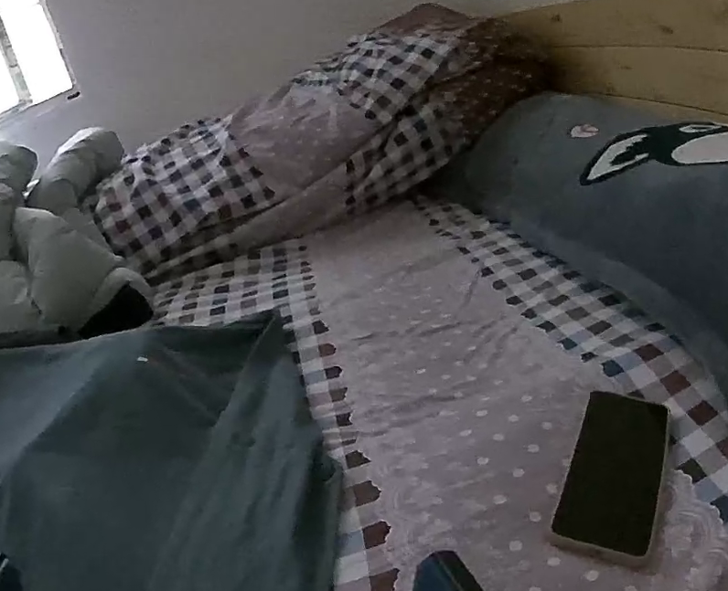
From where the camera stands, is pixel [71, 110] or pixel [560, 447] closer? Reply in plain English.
When pixel [71, 110] and pixel [560, 447] are compared by distance to the camera, the closer is pixel [560, 447].
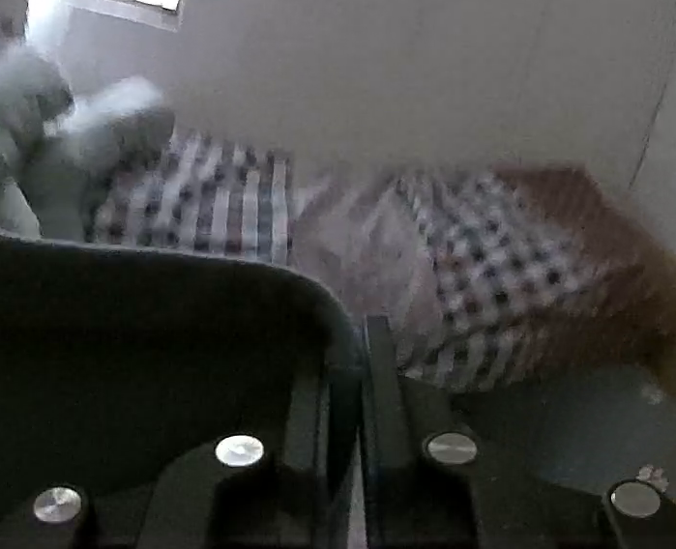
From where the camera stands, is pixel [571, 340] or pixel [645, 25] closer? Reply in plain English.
When pixel [571, 340] and pixel [645, 25] are compared by distance to the camera, the closer is pixel [571, 340].
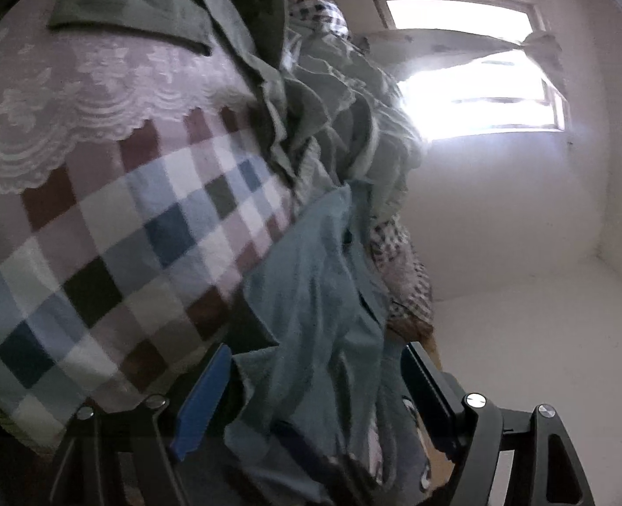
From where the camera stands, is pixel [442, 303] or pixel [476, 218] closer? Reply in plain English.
When pixel [442, 303] and pixel [476, 218] are compared by distance to the camera, the closer is pixel [476, 218].
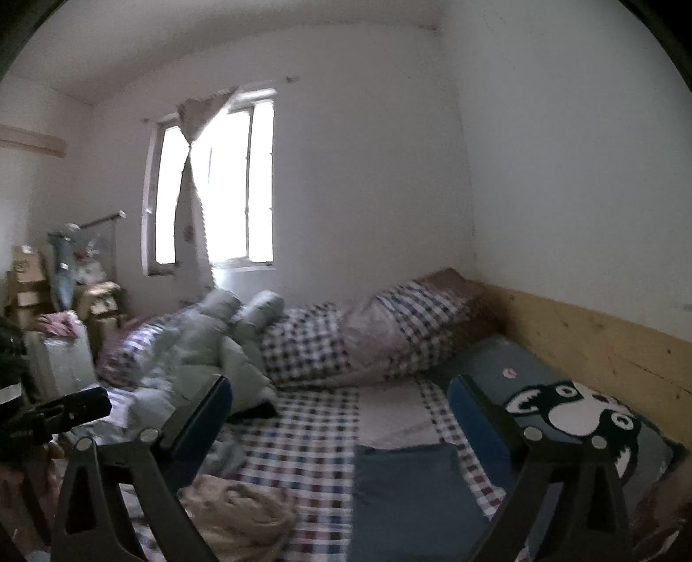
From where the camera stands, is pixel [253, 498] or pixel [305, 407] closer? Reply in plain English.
When pixel [253, 498] and pixel [305, 407] are compared by distance to the camera, the closer is pixel [253, 498].
